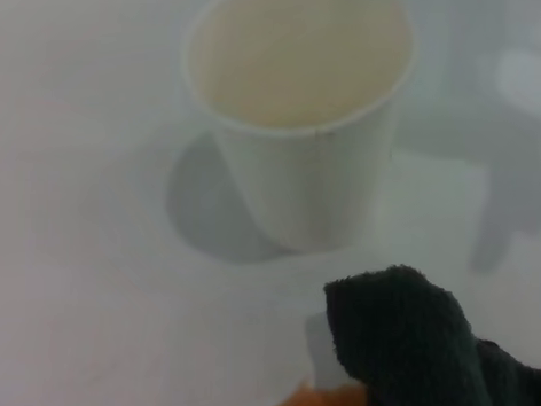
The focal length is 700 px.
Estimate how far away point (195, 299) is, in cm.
24.9
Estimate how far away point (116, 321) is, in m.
0.246
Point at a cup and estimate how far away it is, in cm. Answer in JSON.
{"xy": [304, 141], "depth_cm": 19.3}
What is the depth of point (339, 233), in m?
0.252
